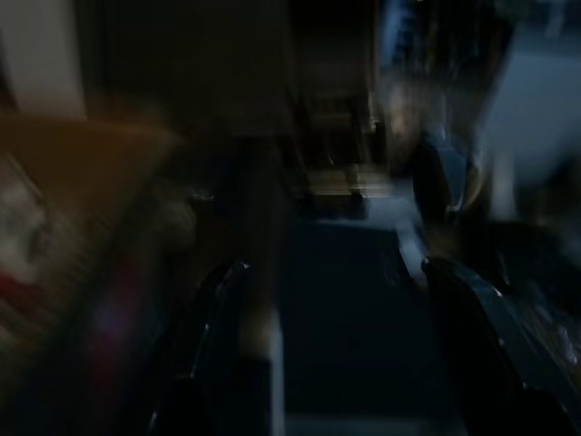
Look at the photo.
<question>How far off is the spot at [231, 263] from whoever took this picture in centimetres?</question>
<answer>10.5</answer>
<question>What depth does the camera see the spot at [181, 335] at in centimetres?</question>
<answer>7.3</answer>
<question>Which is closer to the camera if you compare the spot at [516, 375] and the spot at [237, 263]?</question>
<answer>spot at [516, 375]</answer>
